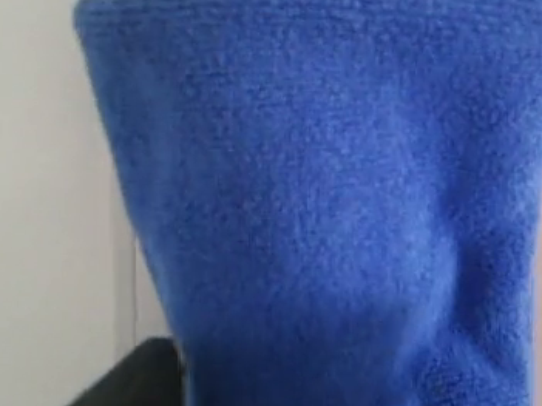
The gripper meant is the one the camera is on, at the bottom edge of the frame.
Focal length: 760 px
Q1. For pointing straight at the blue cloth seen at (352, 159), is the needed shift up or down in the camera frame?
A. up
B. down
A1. A

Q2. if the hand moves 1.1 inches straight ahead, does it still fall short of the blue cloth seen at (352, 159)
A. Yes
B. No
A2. B

